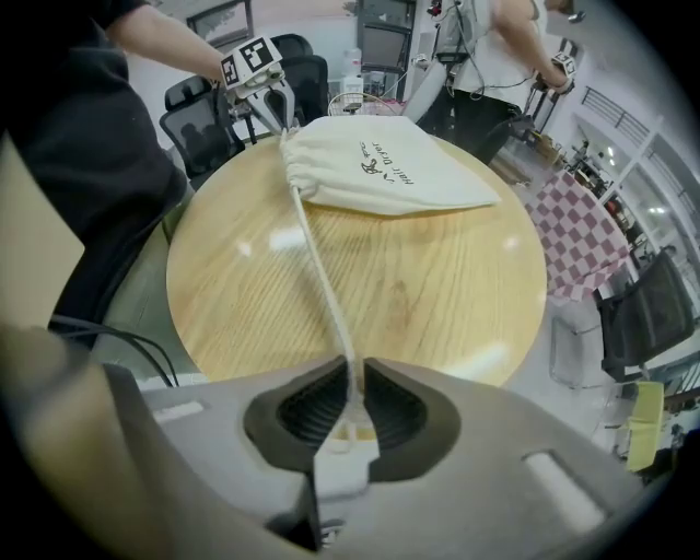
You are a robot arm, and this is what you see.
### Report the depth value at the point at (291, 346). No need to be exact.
roughly 12 cm

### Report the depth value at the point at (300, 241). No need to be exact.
roughly 16 cm

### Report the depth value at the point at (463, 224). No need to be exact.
roughly 17 cm

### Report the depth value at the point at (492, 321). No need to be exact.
roughly 12 cm

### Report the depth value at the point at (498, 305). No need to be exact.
roughly 13 cm

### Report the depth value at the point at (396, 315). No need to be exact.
roughly 13 cm

